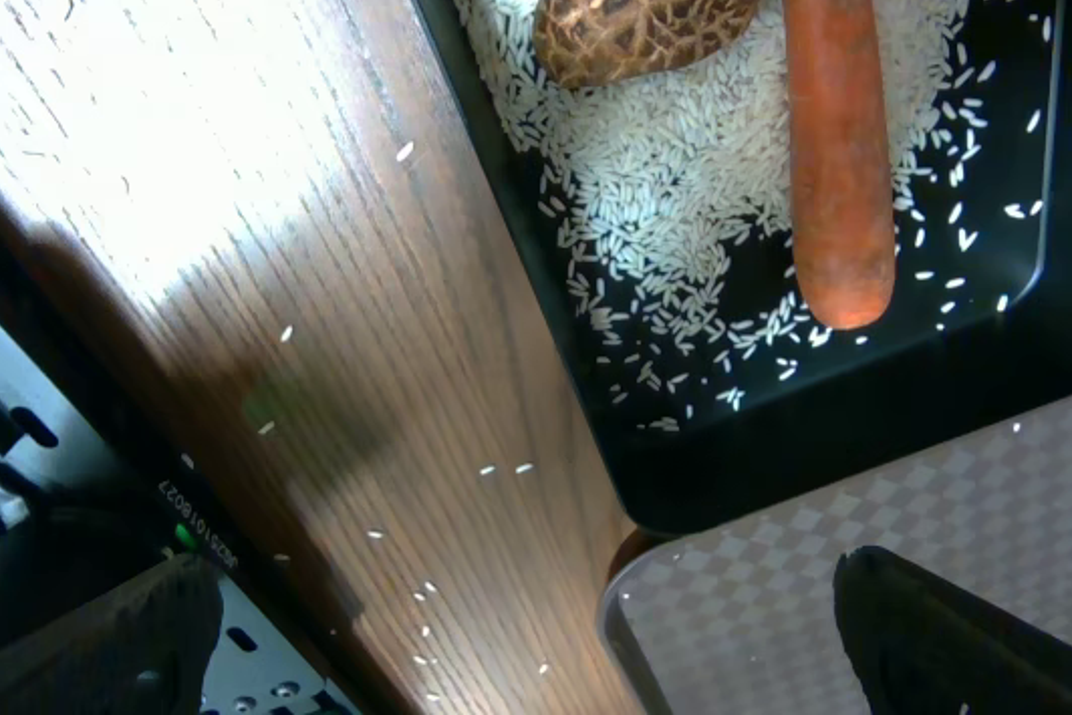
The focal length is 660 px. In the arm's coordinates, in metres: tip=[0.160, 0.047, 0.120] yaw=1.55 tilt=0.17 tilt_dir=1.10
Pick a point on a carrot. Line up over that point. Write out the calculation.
Carrot: at (843, 238)
Where the gripper would land: (463, 251)
Error right in the picture ≈ 0.108 m
Error up in the picture ≈ 0.011 m
Picture right, in the arm's axes = (cos(yaw), sin(yaw)) = (cos(1.55), sin(1.55)) = (0.021, 1.000)
Picture up, in the arm's axes = (-sin(yaw), cos(yaw)) = (-1.000, 0.021)
Move = error right × picture right + error up × picture up = 0.108 × (0.021, 1.000) + 0.011 × (-1.000, 0.021) = (-0.009, 0.108) m
Target = tip + move = (0.160, 0.047) + (-0.009, 0.108) = (0.151, 0.155) m
Distance to move = √((-0.009)² + 0.108²) = 0.108 m
Lined up before the move (within 0.02 m)? 0.108 ≥ 0.02, so no
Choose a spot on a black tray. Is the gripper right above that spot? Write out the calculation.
Black tray: at (827, 423)
Where the gripper would land: (463, 251)
Error right in the picture ≈ 0.131 m
Error up in the picture ≈ -0.068 m
Picture right, in the arm's axes = (cos(yaw), sin(yaw)) = (cos(1.55), sin(1.55)) = (0.021, 1.000)
Picture up, in the arm's axes = (-sin(yaw), cos(yaw)) = (-1.000, 0.021)
Move = error right × picture right + error up × picture up = 0.131 × (0.021, 1.000) + (-0.068) × (-1.000, 0.021) = (0.071, 0.130) m
Target = tip + move = (0.160, 0.047) + (0.071, 0.130) = (0.231, 0.177) m
Distance to move = √(0.071² + 0.130²) = 0.148 m
Lined up (within 0.02 m)? 0.148 ≥ 0.02, so no
